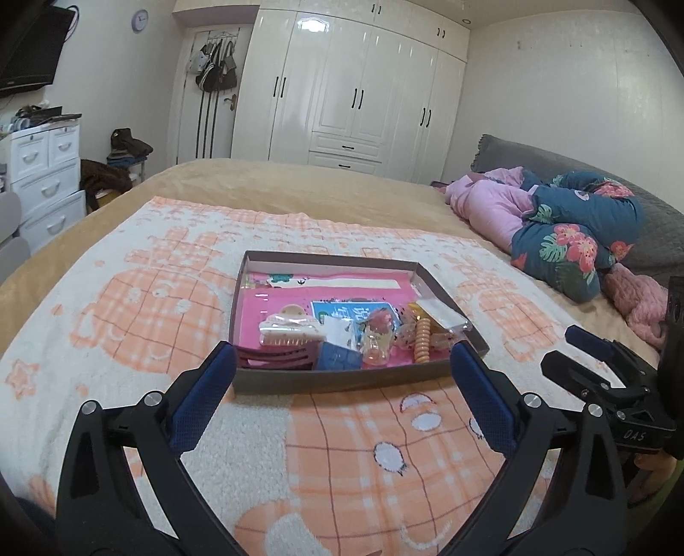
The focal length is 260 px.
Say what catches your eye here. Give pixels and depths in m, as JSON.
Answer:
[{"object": "filled tray", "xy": [342, 379], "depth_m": 0.230}]

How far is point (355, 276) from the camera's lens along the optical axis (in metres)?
0.438

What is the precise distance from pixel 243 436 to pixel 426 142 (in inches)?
120.51

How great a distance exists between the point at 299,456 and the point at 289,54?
287.4cm

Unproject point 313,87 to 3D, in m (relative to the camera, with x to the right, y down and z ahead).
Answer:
(-0.270, -1.816, 2.114)

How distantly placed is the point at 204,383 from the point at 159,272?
1.147 feet

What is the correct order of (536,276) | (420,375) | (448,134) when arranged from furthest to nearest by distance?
(448,134), (536,276), (420,375)

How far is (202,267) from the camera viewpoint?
1.226ft

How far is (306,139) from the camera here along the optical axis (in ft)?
7.822

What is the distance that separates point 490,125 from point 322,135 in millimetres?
1689

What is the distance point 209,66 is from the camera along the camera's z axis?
2022 mm

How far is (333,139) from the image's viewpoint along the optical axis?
7.985ft

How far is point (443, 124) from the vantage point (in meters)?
2.500

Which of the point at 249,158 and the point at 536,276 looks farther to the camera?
the point at 249,158

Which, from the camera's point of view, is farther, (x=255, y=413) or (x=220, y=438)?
(x=255, y=413)

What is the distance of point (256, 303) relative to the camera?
0.335 metres

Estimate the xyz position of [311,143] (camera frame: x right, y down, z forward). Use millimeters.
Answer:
(-302, -1286, 2414)

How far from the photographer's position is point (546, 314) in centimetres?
45.1
